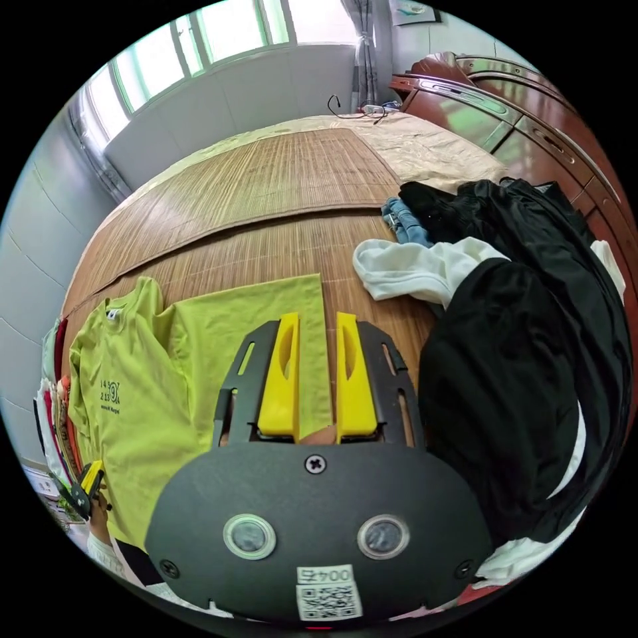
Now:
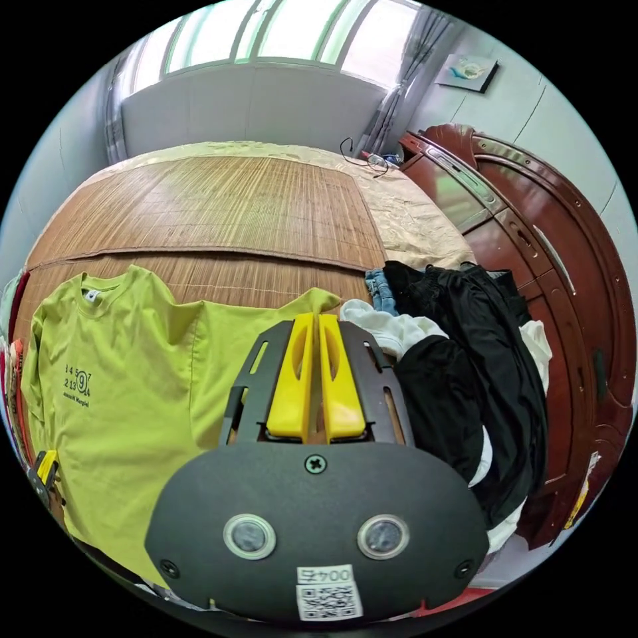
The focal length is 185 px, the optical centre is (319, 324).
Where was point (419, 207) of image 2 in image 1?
[432, 137]
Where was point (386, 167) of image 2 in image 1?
[385, 113]
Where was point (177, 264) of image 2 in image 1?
[177, 261]
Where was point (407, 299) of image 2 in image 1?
[439, 222]
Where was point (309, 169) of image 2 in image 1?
[300, 135]
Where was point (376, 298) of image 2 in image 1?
[400, 232]
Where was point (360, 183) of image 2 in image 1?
[360, 132]
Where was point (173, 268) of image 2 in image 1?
[174, 266]
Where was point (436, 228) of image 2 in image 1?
[458, 153]
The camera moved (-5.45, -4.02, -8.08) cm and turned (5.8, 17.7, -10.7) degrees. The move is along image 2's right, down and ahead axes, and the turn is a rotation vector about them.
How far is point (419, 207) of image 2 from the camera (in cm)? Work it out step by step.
Match in image 1: (432, 137)
Lens distortion: too large to triangulate
Estimated depth ≈ 61.9 cm
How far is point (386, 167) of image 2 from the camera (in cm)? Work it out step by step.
Match in image 1: (385, 113)
Lens distortion: too large to triangulate
Estimated depth ≈ 81.1 cm
